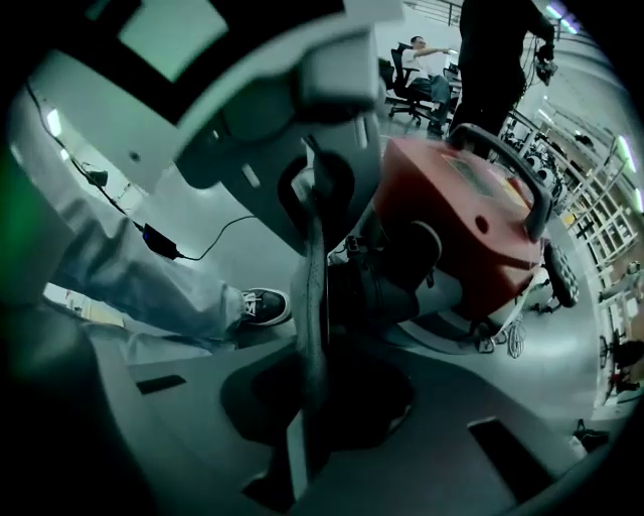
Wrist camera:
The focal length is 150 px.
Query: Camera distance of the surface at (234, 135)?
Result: Approximately 2.4 inches.
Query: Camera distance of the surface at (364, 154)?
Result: Approximately 3.6 inches.
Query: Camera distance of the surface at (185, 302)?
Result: Approximately 11.0 inches.
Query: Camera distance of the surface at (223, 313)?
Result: Approximately 13.8 inches.
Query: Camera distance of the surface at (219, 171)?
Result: Approximately 2.9 inches.
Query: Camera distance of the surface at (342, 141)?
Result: Approximately 3.2 inches.
